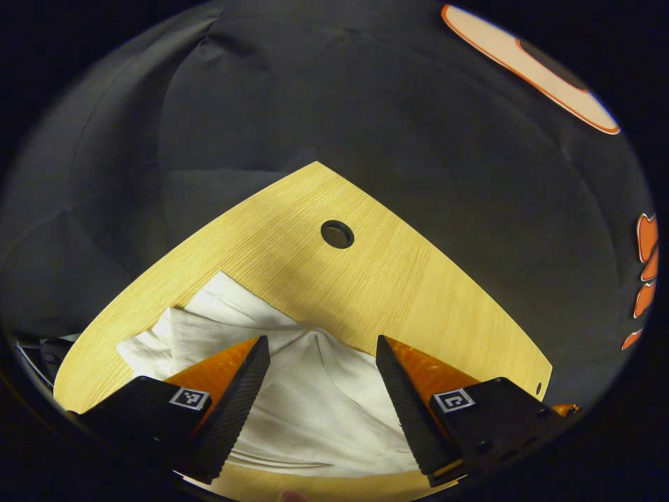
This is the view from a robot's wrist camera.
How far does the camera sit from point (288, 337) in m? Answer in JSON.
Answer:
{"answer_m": 0.233}
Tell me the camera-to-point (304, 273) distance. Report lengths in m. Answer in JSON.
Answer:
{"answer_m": 0.294}
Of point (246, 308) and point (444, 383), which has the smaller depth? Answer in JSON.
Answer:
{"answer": "point (444, 383)"}
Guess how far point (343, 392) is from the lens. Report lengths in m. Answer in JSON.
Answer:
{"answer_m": 0.216}
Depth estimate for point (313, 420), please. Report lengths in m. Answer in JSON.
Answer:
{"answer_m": 0.191}
